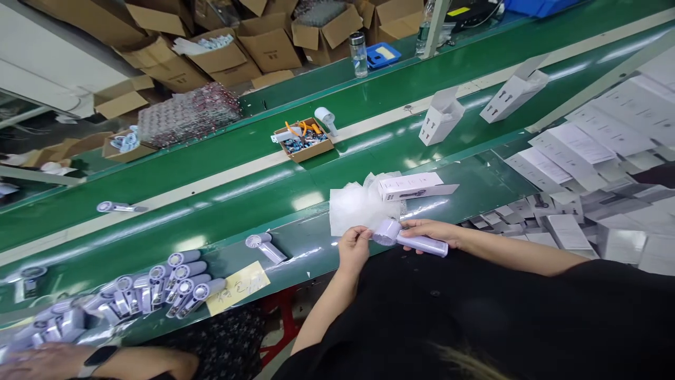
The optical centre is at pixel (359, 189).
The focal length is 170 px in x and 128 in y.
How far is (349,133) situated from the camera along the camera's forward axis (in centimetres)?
73.6

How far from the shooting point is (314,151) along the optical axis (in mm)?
686

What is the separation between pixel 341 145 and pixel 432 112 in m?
0.41

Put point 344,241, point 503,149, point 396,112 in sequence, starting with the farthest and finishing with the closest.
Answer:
1. point 396,112
2. point 503,149
3. point 344,241

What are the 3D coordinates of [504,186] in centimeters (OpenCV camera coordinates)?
(51.3, -1.3, 58.5)

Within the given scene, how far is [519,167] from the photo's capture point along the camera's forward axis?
575 mm

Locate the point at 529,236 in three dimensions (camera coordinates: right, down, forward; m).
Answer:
(0.773, 0.282, 0.753)

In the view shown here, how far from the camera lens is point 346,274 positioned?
317mm

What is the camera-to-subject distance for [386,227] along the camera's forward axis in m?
0.37

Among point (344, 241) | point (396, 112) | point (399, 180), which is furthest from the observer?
point (396, 112)

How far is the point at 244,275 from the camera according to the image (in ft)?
1.90

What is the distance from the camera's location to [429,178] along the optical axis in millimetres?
549

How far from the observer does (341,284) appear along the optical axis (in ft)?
1.01

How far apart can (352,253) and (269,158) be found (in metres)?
0.69

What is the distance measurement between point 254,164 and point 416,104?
815mm

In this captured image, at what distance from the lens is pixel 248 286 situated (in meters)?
0.56

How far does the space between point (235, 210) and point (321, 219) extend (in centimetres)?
41.1

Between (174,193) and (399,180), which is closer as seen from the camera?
(399,180)

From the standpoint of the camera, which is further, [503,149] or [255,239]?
[503,149]

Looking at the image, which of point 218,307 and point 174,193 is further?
point 174,193

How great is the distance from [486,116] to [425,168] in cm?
38.8

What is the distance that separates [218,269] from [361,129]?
91.2 cm

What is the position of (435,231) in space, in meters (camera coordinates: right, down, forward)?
(0.150, 0.112, 0.330)
